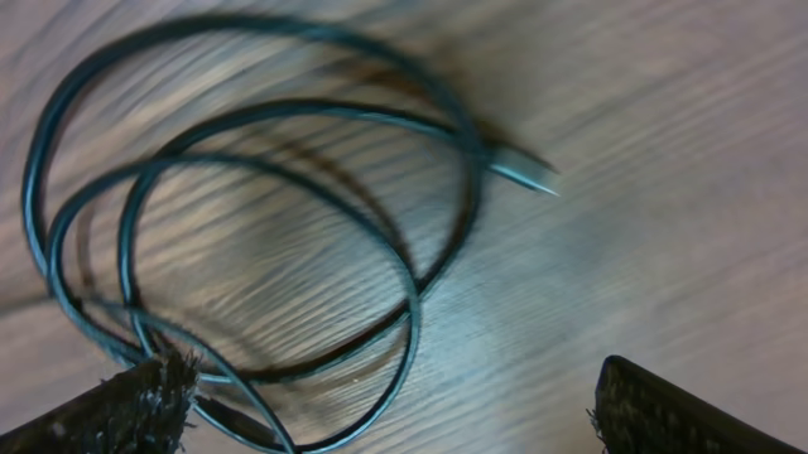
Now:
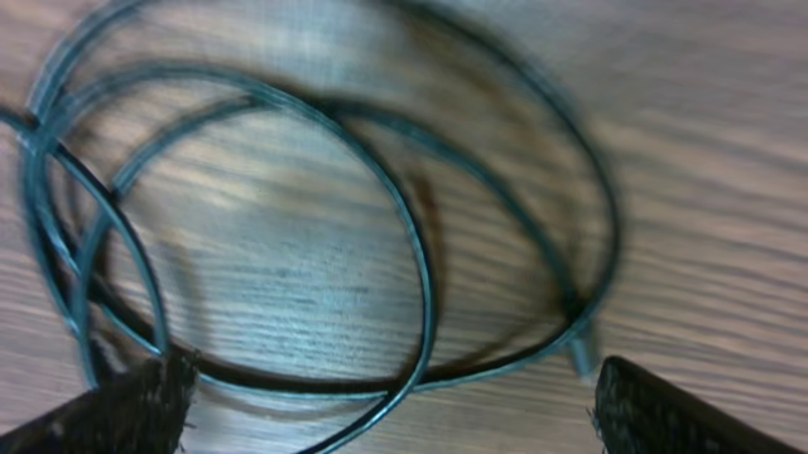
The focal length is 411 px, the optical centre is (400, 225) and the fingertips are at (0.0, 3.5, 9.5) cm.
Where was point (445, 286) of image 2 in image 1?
[377, 201]
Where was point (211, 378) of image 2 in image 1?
[289, 377]
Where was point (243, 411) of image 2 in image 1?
[337, 387]
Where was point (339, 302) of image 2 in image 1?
[322, 268]
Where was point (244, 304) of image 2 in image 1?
[269, 313]
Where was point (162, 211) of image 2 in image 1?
[167, 292]
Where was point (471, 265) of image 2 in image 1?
[380, 173]
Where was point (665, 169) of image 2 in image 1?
out of view
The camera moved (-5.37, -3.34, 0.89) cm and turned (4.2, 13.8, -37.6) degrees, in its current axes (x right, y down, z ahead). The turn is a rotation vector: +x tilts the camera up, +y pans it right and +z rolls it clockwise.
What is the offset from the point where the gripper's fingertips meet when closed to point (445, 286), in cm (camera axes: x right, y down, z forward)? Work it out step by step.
Same point in image 1: (377, 201)
Lens distortion: small
Without the rotation = (377, 201) rotated by (-4.2, -13.8, 37.6) degrees = (293, 187)
Parallax in x = 293 − 445 = -152 px
Pixels from centre = 293 − 400 = -107 px
Depth = (focal length × move right − pixels from centre × move ahead) / parallax = (411 × (-5.37) − (-107) × 0.89) / (-152) = (-2207.07 − (-95.23)) / (-152) = -2111.84 / (-152) = 13.9 cm
Right of the camera = (x − centre x) × depth / focal length = (445 − 400) × 13.9 / 411 = 1.5 cm
Down from the camera = (y − centre y) × depth / focal length = (286 − 225) × 13.9 / 411 = 2.1 cm
From the fingertips = (right, down, depth) − fingertips = (1.5, 2.1, 13.9) − (0.0, 3.5, 9.5) = (1.5, -1.4, 4.4) cm
Would the fingertips close on that exact spot? no
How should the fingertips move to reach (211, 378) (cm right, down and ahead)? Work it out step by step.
Same point in image 1: (289, 377)
Lens distortion: small
Without the rotation = (289, 377) rotated by (-4.2, -13.8, 37.6) degrees = (80, 282)
Parallax in x = 80 − 211 = -131 px
Pixels from centre = 80 − 400 = -320 px
Depth = (focal length × move right − pixels from centre × move ahead) / parallax = (411 × (-5.37) − (-320) × 0.89) / (-131) = (-2207.07 − (-284.8)) / (-131) = -1922.27 / (-131) = 14.7 cm
Right of the camera = (x − centre x) × depth / focal length = (211 − 400) × 14.7 / 411 = -6.8 cm
Down from the camera = (y − centre y) × depth / focal length = (378 − 225) × 14.7 / 411 = 5.5 cm
From the fingertips = (right, down, depth) − fingertips = (-6.8, 5.5, 14.7) − (0.0, 3.5, 9.5) = (-6.8, 2.0, 5.2) cm
Would the fingertips close on that exact spot? no
